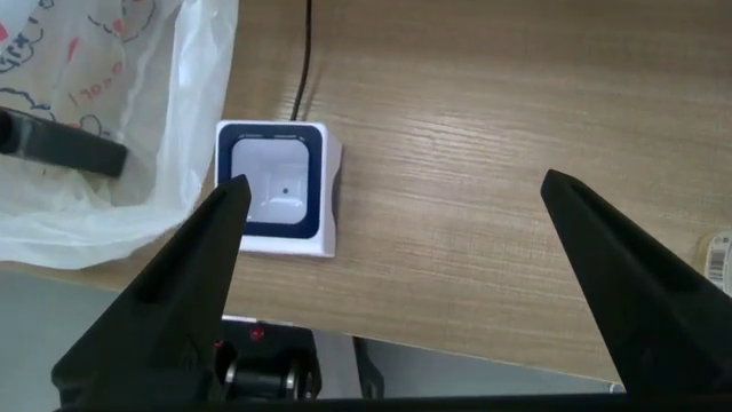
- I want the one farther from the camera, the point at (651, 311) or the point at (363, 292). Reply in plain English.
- Depth comparison of the point at (651, 311) and the point at (363, 292): the farther is the point at (363, 292).
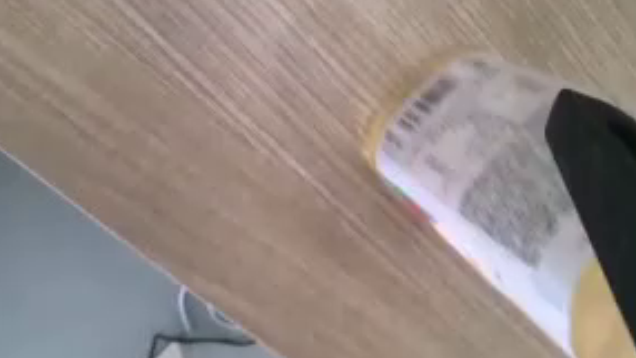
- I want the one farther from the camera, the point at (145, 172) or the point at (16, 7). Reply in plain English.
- Depth comparison of the point at (145, 172) and the point at (16, 7): the farther is the point at (145, 172).
